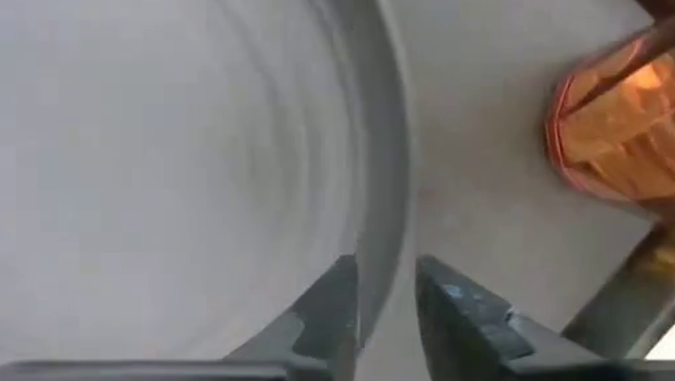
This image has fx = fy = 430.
what depth is point (299, 203) at
(in inches) Roughly is fine. Format: JSON
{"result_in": 7}
Based on this photo, what's the distance between point (57, 270) and point (597, 44)? (in inches) Roughly is fine. Format: JSON
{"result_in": 10}
What's the range from the camera to point (383, 283)? (in inches) Roughly is fine. Format: JSON
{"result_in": 7}
I'd like the distance from the camera to point (597, 44). (in inches) Roughly is fine. Format: JSON
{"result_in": 7}
From where this photo was taken, how far away is point (1, 334)? (in inches) Roughly is fine. Format: JSON
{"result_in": 7}
Depth to point (382, 352), please. (in inches) Roughly is fine. Format: JSON
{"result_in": 7}
